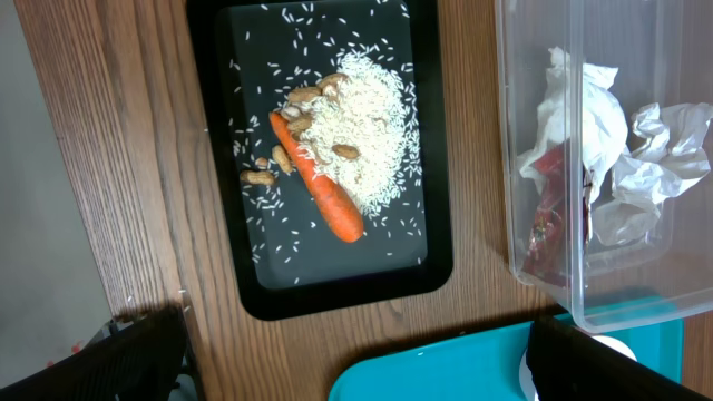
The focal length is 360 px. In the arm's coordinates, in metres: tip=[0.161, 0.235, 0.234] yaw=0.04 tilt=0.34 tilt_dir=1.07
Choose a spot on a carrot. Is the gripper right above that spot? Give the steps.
Carrot: at (318, 189)
Spot straight below the gripper: (309, 196)
Offset right in the picture ≈ 0.007 m
Offset up in the picture ≈ 0.009 m
Picture right, in the arm's axes = (cos(yaw), sin(yaw)) = (cos(0.04), sin(0.04)) = (0.999, 0.040)
Picture up, in the arm's axes = (-sin(yaw), cos(yaw)) = (-0.040, 0.999)
Move = offset right × picture right + offset up × picture up = 0.007 × (0.999, 0.040) + 0.009 × (-0.040, 0.999) = (0.007, 0.009) m
Target = tip + move = (0.161, 0.235) + (0.007, 0.009) = (0.168, 0.244) m
Length of the move = √(0.007² + 0.009²) = 0.011 m
Lined up (within 0.02 m)? 0.011 < 0.02, so yes
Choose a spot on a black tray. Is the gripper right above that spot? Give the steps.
Black tray: at (437, 167)
Spot straight below the gripper: (309, 196)
Offset right in the picture ≈ 0.120 m
Offset up in the picture ≈ 0.025 m
Picture right, in the arm's axes = (cos(yaw), sin(yaw)) = (cos(0.04), sin(0.04)) = (0.999, 0.040)
Picture up, in the arm's axes = (-sin(yaw), cos(yaw)) = (-0.040, 0.999)
Move = offset right × picture right + offset up × picture up = 0.120 × (0.999, 0.040) + 0.025 × (-0.040, 0.999) = (0.119, 0.030) m
Target = tip + move = (0.161, 0.235) + (0.119, 0.030) = (0.280, 0.265) m
Length of the move = √(0.119² + 0.030²) = 0.123 m
Lined up (within 0.02 m)? 0.123 ≥ 0.02, so no
